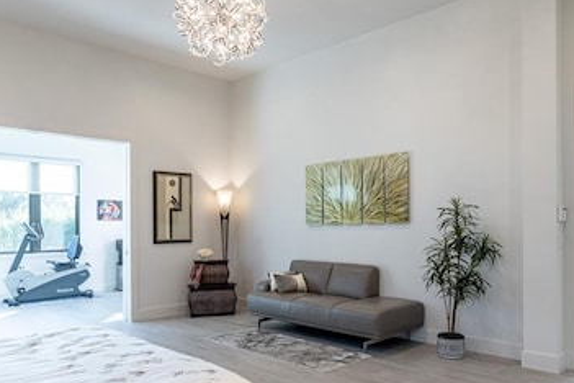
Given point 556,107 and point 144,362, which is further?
point 556,107

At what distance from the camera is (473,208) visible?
472cm

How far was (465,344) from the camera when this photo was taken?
4.59 meters

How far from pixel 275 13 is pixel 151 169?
2.80 meters

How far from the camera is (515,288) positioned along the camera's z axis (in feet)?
14.3

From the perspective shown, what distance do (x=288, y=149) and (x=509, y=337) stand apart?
376 cm

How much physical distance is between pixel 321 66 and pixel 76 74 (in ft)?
10.2

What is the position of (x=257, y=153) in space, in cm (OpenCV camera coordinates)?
(-43, -56, 722)

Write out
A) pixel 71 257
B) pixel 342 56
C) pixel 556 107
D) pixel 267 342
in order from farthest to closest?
pixel 71 257
pixel 342 56
pixel 267 342
pixel 556 107

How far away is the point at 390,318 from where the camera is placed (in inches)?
183

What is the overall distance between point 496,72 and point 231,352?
12.5 feet

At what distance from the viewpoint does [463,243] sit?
4.50 metres

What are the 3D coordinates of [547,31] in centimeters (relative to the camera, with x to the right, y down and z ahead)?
(227, -138, 413)

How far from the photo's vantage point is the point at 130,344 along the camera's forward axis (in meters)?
2.79

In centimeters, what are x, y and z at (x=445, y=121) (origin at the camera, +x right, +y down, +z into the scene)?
(169, -73, 501)

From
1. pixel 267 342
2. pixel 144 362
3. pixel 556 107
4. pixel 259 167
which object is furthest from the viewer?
pixel 259 167

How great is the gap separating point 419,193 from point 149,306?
3957 millimetres

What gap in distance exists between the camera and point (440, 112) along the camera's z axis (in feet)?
16.6

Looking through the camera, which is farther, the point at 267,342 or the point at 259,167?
the point at 259,167

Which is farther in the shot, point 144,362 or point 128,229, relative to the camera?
point 128,229

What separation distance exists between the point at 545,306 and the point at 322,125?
347cm

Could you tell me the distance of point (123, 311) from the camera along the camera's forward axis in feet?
23.2

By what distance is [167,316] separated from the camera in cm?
666
